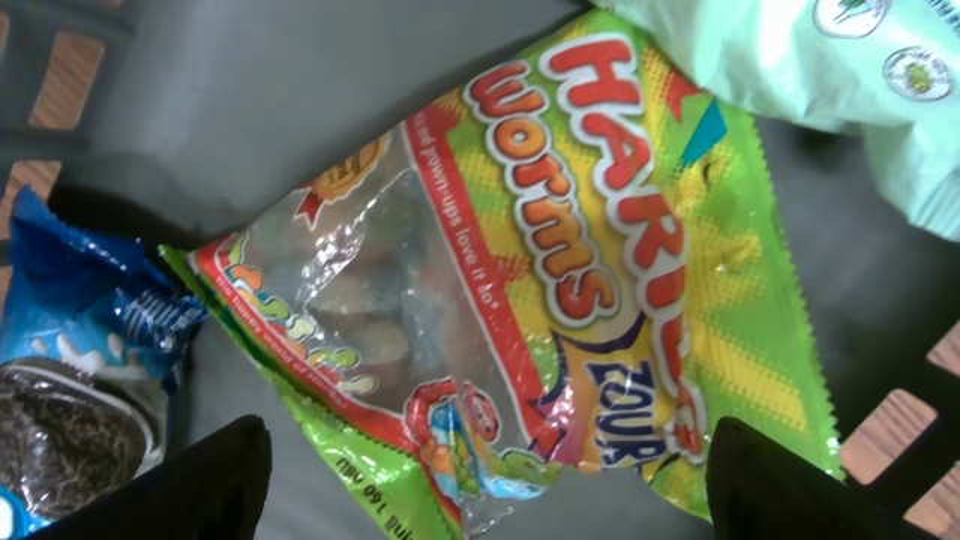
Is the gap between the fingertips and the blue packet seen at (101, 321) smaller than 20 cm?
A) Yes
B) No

A) Yes

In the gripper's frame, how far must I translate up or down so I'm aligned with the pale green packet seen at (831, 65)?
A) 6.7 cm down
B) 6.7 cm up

B) 6.7 cm up

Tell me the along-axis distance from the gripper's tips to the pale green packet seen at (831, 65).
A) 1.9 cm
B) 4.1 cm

B) 4.1 cm

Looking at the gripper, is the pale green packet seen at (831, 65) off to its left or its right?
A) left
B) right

B) right

